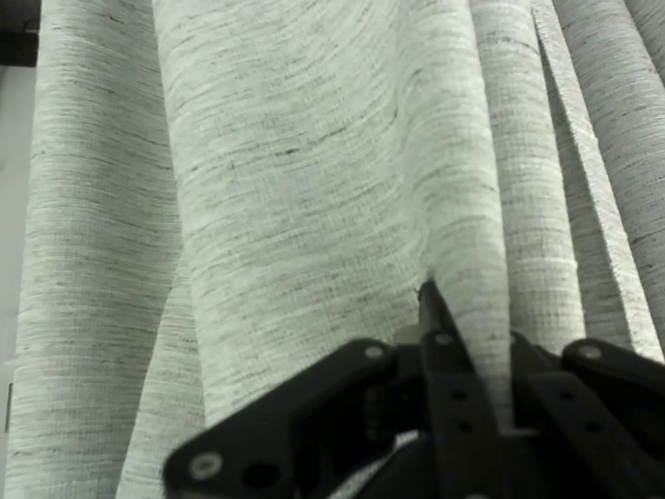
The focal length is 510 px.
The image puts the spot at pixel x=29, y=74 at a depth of 1611 mm.
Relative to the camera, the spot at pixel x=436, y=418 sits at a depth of 91 mm.
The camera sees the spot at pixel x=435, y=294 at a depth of 151 mm.
